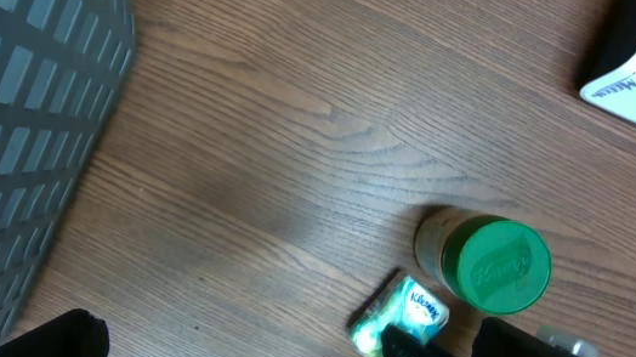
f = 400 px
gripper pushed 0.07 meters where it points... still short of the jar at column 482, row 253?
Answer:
Yep.
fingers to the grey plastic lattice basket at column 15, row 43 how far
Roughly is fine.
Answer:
0.16 meters.
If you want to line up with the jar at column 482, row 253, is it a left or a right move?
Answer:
Right.
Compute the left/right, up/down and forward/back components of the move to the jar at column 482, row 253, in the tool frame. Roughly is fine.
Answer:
Right 0.13 meters, down 0.08 meters and forward 0.15 meters.
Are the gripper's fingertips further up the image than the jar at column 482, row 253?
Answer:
Nope.
